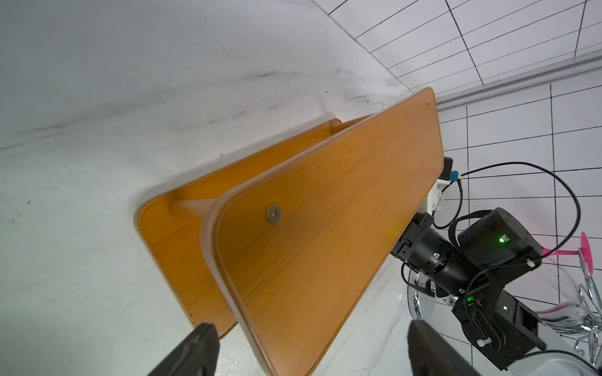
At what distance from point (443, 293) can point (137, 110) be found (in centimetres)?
38.9

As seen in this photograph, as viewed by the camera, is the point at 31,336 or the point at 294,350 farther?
the point at 31,336

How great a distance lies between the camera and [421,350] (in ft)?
0.259

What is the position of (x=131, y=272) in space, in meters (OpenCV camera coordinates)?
(-0.132, 0.062, 0.186)

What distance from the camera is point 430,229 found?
0.286 meters

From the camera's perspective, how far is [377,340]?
0.445 m

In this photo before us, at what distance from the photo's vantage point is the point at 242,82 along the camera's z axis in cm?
26.7

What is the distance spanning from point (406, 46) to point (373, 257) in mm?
474

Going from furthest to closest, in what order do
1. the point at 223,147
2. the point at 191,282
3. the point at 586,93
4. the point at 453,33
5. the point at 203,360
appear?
the point at 586,93 > the point at 453,33 > the point at 223,147 > the point at 191,282 > the point at 203,360

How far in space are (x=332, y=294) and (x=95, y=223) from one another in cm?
17.4

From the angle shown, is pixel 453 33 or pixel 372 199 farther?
pixel 453 33

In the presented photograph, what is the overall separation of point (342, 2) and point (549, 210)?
24.33 inches

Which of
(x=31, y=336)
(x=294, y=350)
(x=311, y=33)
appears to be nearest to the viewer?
(x=294, y=350)

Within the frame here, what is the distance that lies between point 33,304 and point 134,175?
0.095m

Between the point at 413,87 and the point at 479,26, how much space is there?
0.684ft

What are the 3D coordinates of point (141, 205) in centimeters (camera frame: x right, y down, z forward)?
(-12.8, 1.4, 19.3)

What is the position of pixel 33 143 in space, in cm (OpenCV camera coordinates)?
(-17.0, -2.6, 15.6)

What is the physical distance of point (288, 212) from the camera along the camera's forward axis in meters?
0.112

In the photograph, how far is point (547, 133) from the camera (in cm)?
54.3

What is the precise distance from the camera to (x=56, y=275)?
0.517ft

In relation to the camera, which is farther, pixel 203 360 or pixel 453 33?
pixel 453 33

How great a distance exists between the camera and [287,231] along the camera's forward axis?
112 mm

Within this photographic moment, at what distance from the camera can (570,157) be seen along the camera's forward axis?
0.513 metres
